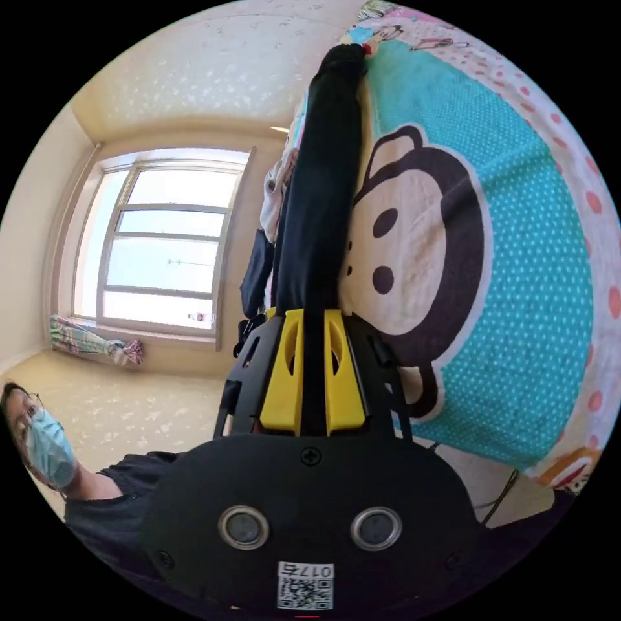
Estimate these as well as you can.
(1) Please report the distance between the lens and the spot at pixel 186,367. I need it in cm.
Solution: 132.6 cm.
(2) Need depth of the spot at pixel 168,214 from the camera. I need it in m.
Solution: 1.246 m.
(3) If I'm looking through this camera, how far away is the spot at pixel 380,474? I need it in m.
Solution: 0.038 m.
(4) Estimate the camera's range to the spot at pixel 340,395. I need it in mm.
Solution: 68 mm.
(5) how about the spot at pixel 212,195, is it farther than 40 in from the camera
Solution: Yes.
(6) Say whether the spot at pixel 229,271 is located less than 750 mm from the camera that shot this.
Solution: No.
